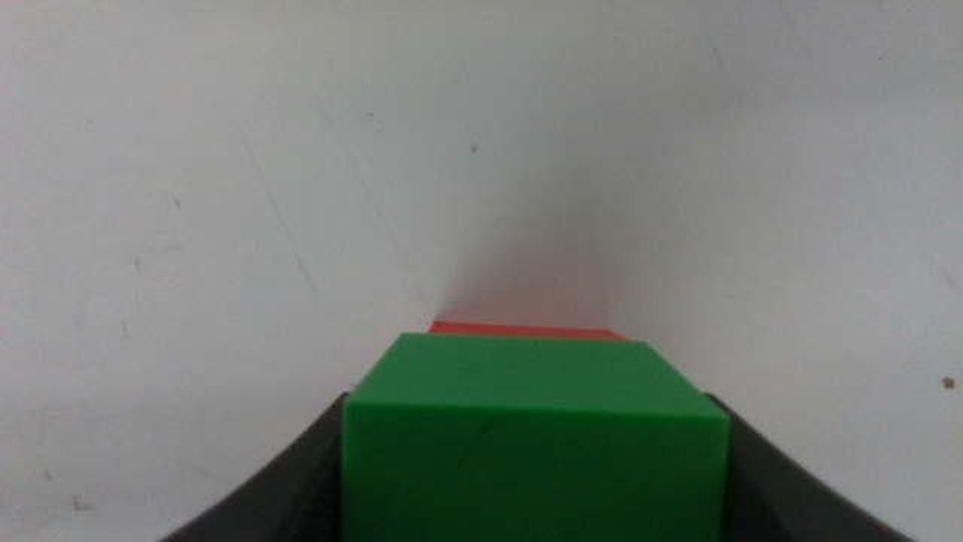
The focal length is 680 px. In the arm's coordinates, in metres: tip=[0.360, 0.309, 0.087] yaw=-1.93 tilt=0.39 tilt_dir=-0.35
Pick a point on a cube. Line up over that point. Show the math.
Cube: pixel (536, 441)
Where the gripper would land: (519, 451)
Error right in the picture ≈ 0.000 m
Error up in the picture ≈ 0.008 m
Picture right, in the arm's axes = (cos(yaw), sin(yaw)) = (cos(-1.93), sin(-1.93)) = (-0.352, -0.936)
Picture up, in the arm's axes = (-sin(yaw), cos(yaw)) = (0.936, -0.352)
Move = error right × picture right + error up × picture up = 0.000 × (-0.352, -0.936) + 0.008 × (0.936, -0.352) = (0.007, -0.003) m
Goal = tip + move = (0.360, 0.309) + (0.007, -0.003) = (0.367, 0.306) m
Length of the move = √(0.007² + (-0.003)²) = 0.008 m
Already lined up (within 0.02 m)? 0.008 < 0.02, so yes
